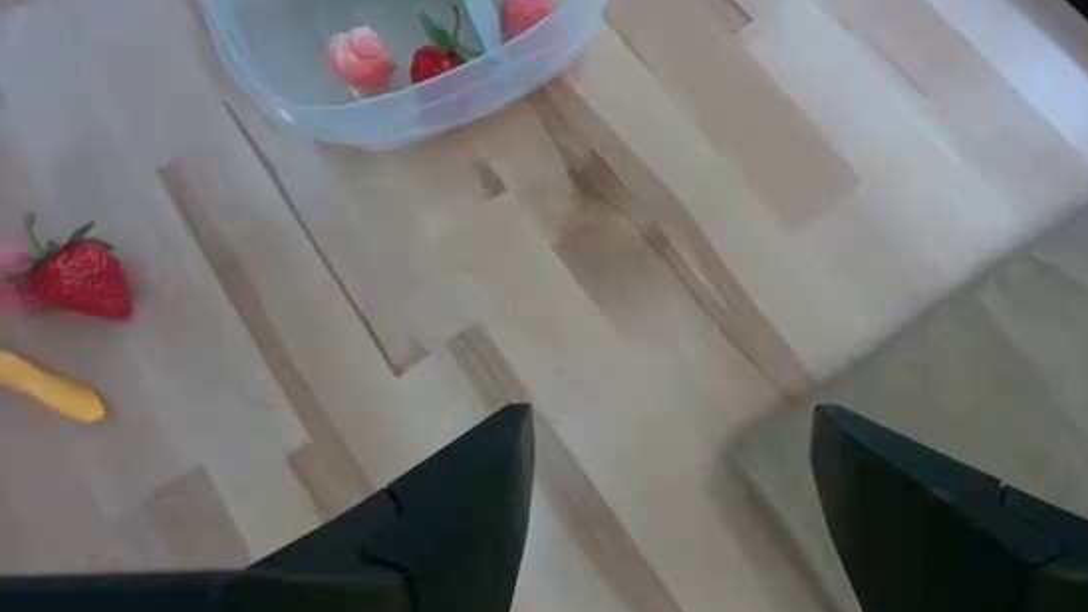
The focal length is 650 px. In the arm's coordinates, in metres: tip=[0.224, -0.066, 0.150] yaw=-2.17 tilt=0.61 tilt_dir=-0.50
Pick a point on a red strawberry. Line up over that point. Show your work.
Red strawberry: pixel (72, 281)
Spot straight below the gripper: (681, 469)
Offset right in the image ~ -0.254 m
Offset up in the image ~ 0.075 m
Image right, in the arm's axes = (cos(yaw), sin(yaw)) = (cos(-2.17), sin(-2.17)) = (-0.564, -0.826)
Image up, in the arm's axes = (-sin(yaw), cos(yaw)) = (0.826, -0.564)
Move = offset right * image right + offset up * image up = -0.254 * (-0.564, -0.826) + 0.075 * (0.826, -0.564) = (0.205, 0.168) m
Goal = tip + move = (0.224, -0.066) + (0.205, 0.168) = (0.429, 0.102) m
Length of the move = sqrt(0.205**2 + 0.168**2) = 0.265 m
Already lined up (within 0.02 m)? 0.265 >= 0.02, so no
